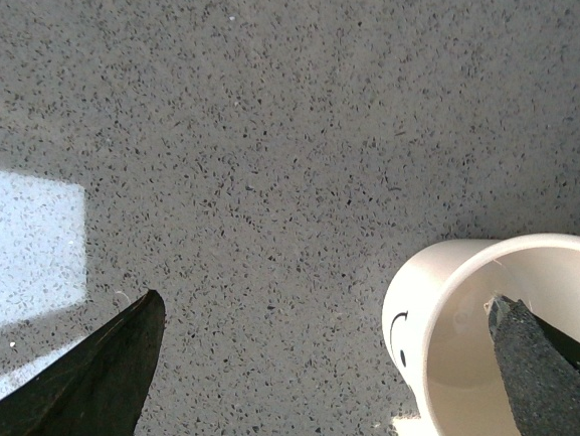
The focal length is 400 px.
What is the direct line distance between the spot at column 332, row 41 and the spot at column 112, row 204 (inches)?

approx. 6.2 inches

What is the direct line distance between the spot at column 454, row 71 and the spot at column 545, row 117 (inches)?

approx. 2.2 inches

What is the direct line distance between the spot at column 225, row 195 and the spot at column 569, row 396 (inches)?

approx. 7.1 inches

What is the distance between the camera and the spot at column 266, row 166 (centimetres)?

approx. 22.6 centimetres

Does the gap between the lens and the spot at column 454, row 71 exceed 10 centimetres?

yep

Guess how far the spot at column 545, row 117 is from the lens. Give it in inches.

approx. 8.8 inches

